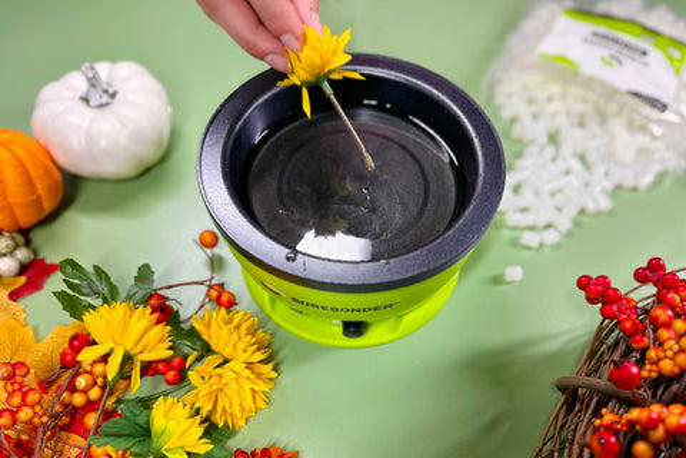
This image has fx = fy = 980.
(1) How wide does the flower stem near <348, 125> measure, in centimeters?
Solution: 0.3 centimetres.
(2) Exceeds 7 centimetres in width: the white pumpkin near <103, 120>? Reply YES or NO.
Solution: YES.
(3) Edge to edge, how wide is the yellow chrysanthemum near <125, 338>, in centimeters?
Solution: 5.1 centimetres.
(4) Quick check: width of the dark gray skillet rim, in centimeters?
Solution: 15.8 centimetres.
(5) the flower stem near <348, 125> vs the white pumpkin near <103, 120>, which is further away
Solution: The white pumpkin.
